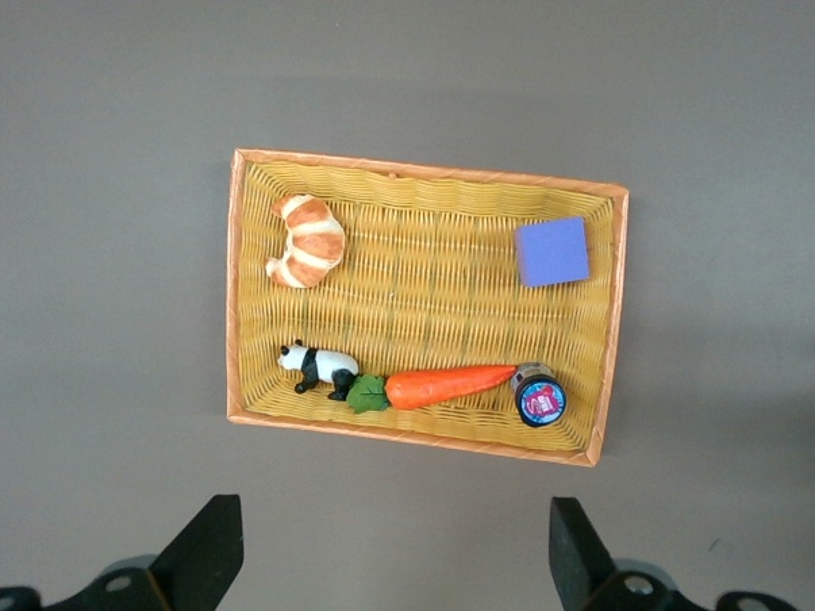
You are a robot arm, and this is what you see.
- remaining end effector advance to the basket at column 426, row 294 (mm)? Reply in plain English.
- Along where the gripper points, the separation between its tips and the basket at column 426, row 294 is 426 mm.
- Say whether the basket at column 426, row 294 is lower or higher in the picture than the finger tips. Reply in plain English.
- In the picture, the basket at column 426, row 294 appears higher than the finger tips.
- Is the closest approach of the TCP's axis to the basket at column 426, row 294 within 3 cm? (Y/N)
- N.
